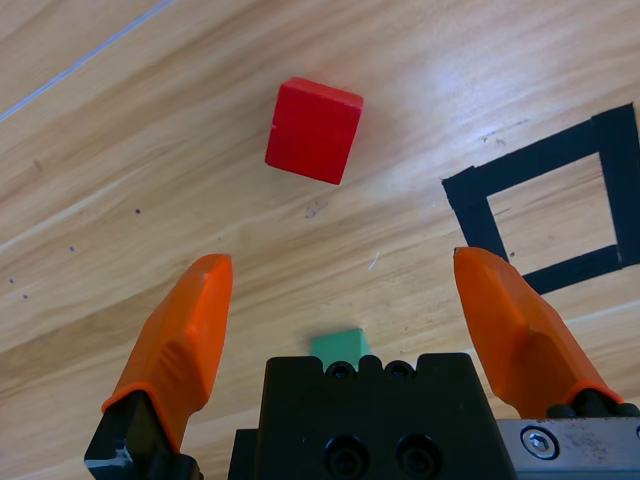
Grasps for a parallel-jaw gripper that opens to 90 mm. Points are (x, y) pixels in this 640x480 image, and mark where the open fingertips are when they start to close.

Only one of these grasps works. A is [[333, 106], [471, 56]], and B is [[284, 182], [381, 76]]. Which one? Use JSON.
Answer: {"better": "B", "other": "finger_hits_object"}

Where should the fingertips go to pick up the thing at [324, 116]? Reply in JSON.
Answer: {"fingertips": [[263, 109], [373, 140]]}

